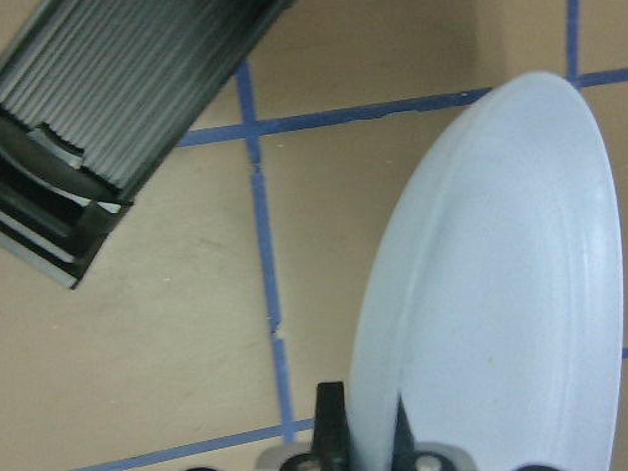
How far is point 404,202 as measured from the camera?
142 millimetres

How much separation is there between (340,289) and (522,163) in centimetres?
25.4

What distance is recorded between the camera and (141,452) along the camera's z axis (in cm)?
44.8

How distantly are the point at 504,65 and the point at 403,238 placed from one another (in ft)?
1.07

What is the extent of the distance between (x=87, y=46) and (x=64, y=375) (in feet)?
0.76

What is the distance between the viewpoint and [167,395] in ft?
1.44

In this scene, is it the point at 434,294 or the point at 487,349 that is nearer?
the point at 434,294

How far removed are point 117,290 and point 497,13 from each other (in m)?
0.33

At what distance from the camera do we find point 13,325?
39.9 centimetres

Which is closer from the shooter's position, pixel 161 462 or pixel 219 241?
pixel 219 241

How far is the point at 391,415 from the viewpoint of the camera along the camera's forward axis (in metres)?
0.13

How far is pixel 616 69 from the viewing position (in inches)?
16.92

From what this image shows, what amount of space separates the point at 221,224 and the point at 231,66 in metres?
0.11

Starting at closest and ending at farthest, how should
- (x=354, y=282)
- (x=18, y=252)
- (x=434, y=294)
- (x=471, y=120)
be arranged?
(x=471, y=120) < (x=434, y=294) < (x=18, y=252) < (x=354, y=282)

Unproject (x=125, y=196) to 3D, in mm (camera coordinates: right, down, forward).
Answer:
(-123, -26, 374)

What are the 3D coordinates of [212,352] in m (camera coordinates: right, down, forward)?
(-0.076, 0.087, 0.435)

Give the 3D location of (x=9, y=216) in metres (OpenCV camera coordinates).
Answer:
(-0.164, -0.010, 0.309)

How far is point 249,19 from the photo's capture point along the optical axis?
0.35 m

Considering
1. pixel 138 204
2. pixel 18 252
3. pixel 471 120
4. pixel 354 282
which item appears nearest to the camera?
pixel 471 120

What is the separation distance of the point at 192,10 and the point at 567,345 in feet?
0.89

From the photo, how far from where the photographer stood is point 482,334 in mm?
202

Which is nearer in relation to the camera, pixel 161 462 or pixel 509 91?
pixel 509 91

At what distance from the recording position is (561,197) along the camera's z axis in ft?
0.73
